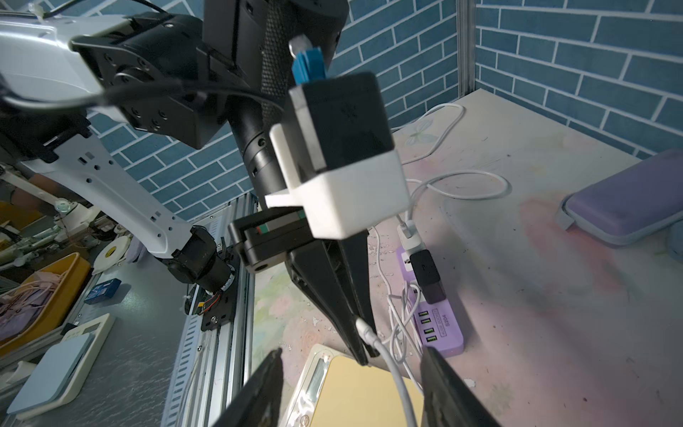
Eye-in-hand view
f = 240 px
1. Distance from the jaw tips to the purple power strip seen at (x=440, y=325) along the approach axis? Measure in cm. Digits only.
15.9
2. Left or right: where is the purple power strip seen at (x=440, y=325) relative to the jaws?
right
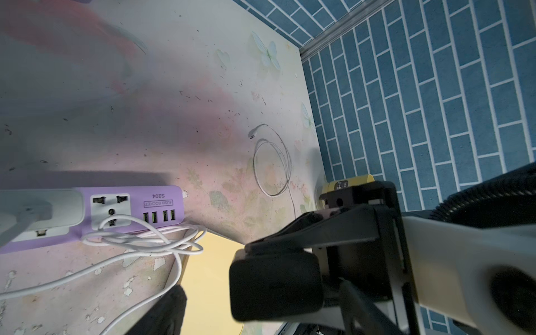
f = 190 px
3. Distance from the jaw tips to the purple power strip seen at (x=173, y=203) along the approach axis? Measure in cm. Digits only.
14.6
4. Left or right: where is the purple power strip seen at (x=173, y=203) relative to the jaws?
left
